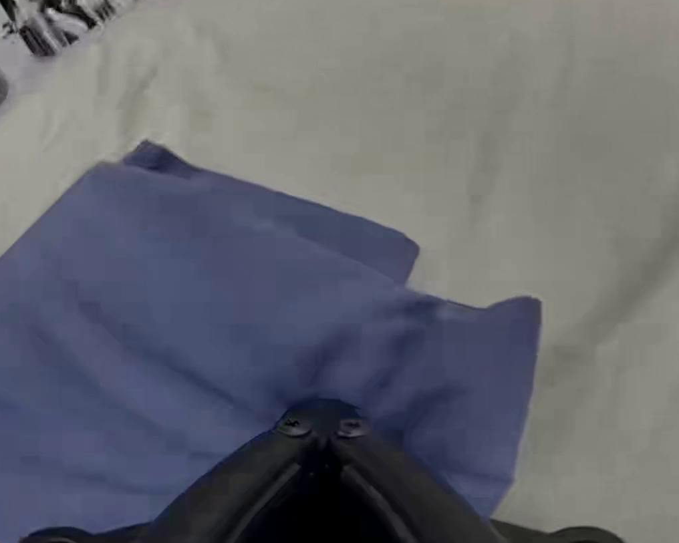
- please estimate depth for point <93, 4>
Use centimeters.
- 138.5 cm
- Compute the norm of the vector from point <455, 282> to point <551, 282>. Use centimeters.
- 3.4 cm
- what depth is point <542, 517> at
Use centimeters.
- 8.5 cm
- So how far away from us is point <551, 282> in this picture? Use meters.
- 0.119 m
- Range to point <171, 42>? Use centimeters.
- 39.2 cm
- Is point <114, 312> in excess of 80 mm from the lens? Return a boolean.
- True
